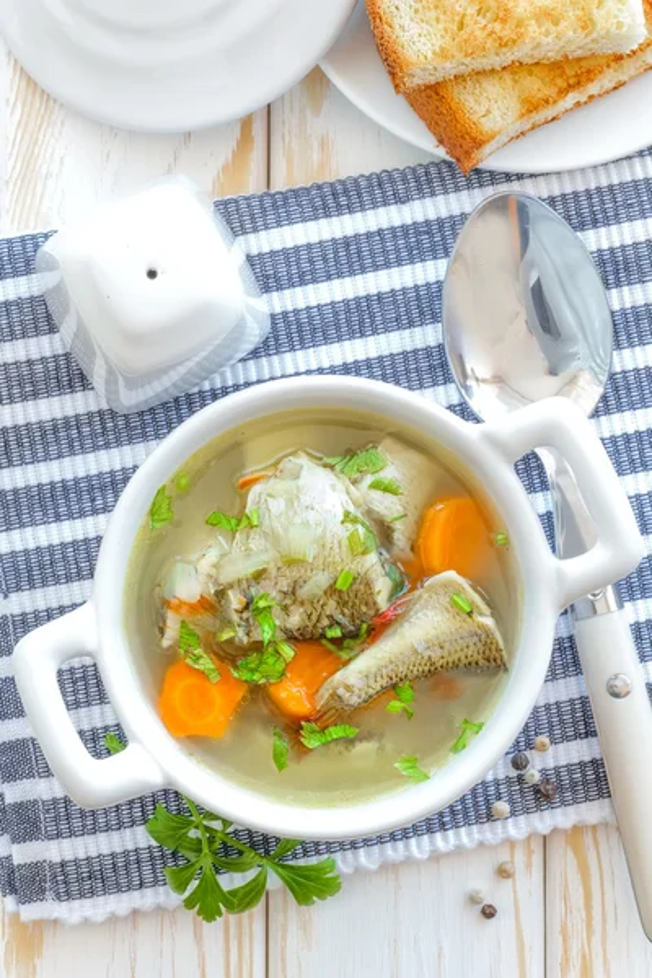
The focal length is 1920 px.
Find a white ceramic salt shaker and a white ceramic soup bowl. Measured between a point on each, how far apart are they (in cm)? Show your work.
White ceramic salt shaker: at (152, 295), depth ≈ 47.7 cm
White ceramic soup bowl: at (527, 656), depth ≈ 45.0 cm
Difference in the image plane ≈ 12.6 cm
Depth difference = 47.7 - 45.0 = 2.7 cm
Straight-line distance = √(difference in the image plane² + depth difference²) = √(12.6² + 2.7²) = 12.9 cm
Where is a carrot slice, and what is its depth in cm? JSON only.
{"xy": [199, 701], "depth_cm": 46.3}
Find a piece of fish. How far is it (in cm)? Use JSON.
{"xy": [421, 646], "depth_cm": 46.4}
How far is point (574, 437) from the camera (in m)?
0.427
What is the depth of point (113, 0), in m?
0.504
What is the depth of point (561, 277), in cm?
50.2
